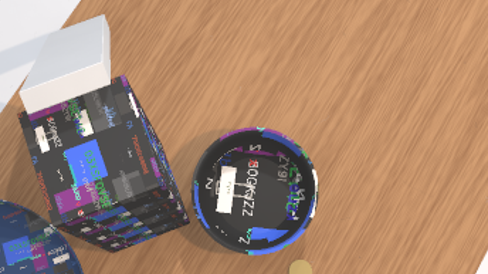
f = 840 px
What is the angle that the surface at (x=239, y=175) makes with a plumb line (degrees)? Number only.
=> 90
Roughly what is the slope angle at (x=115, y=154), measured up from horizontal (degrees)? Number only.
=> 0
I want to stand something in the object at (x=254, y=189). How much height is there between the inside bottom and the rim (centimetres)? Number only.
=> 3
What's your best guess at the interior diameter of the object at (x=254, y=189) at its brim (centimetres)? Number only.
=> 9
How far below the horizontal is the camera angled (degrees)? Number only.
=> 78
